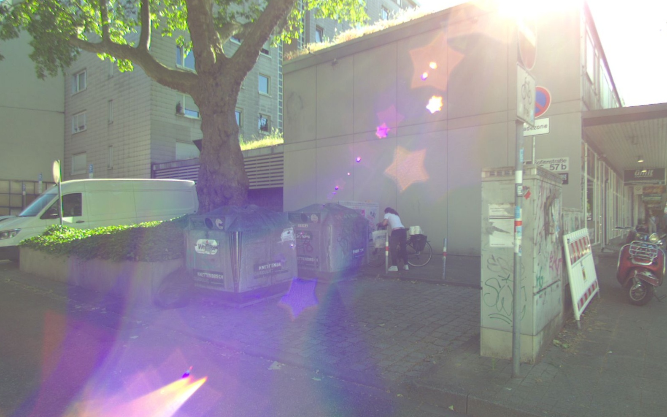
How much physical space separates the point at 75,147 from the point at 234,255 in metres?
27.7

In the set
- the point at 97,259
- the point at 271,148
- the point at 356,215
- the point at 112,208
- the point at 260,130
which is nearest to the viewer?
the point at 97,259

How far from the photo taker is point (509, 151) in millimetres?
11608

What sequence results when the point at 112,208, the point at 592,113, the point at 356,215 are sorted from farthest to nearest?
the point at 112,208
the point at 592,113
the point at 356,215

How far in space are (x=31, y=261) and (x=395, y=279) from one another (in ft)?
30.1

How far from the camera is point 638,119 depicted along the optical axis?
1019 centimetres

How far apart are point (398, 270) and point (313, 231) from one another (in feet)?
8.23

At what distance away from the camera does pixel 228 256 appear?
656 cm

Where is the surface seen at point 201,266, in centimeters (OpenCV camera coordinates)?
(-224, 96, 700)

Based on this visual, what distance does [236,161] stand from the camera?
11932 mm

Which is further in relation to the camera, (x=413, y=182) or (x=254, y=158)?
(x=254, y=158)

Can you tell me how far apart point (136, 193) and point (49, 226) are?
2.95 meters

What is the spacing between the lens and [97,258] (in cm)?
797

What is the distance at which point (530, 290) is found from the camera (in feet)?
25.6

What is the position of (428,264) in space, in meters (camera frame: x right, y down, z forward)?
(2.29, 1.33, 10.43)

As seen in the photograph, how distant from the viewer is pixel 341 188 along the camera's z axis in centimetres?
1483

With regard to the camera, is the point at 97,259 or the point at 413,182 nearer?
the point at 97,259

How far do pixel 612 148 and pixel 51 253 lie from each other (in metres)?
16.8

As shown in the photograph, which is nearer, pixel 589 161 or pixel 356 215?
pixel 356 215

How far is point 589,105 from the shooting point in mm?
11728

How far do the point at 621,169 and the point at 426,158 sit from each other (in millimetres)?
12543

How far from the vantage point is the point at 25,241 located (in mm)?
10899

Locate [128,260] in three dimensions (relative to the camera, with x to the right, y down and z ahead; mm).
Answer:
(-3693, 906, 7350)
